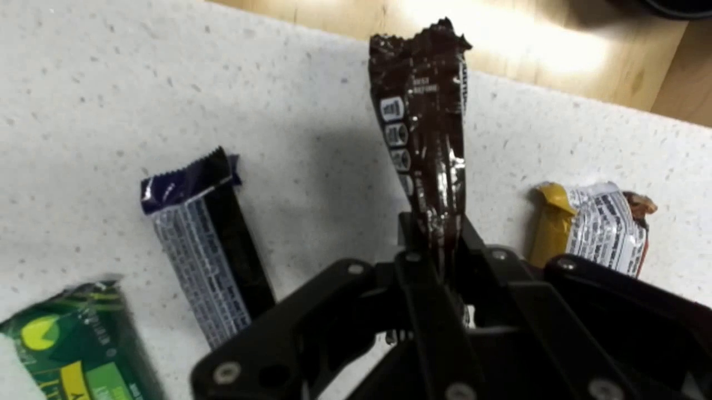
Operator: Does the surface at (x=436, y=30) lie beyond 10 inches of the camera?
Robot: No
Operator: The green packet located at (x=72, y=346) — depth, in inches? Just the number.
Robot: 7.0
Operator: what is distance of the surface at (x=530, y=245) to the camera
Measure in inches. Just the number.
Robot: 8.0
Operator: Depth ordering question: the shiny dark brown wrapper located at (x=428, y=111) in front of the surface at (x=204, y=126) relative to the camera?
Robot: Yes
